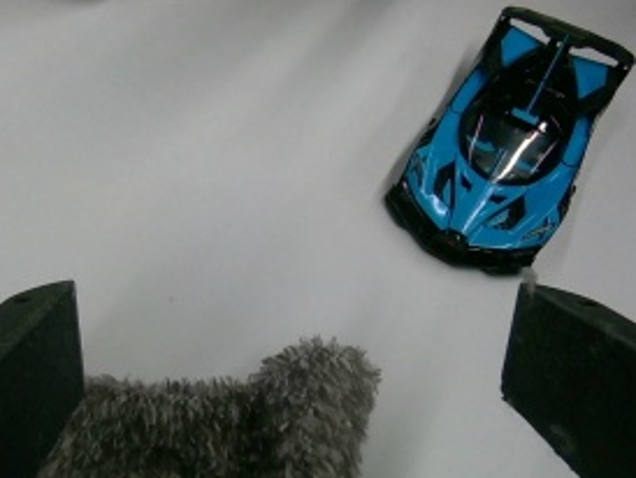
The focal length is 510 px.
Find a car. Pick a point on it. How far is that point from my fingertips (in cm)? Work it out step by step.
Where the fingertips would meet: at (291, 305), depth ~ 11.4 cm
Car: at (479, 196), depth ~ 20.8 cm
Forward = object depth - fingertip depth = 20.8 - 11.4 = 9.4 cm
Right of the fingertips ~ 8.6 cm
Down from the fingertips ~ -3.9 cm
Straight-line distance = sqrt(forward**2 + right**2 + down**2) = sqrt(9.4**2 + 8.6**2 + (-3.9)**2) = 13.3 cm
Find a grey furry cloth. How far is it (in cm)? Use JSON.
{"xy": [210, 462], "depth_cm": 13.0}
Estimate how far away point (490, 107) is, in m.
0.227
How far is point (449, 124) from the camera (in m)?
0.226
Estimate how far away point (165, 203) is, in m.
0.220
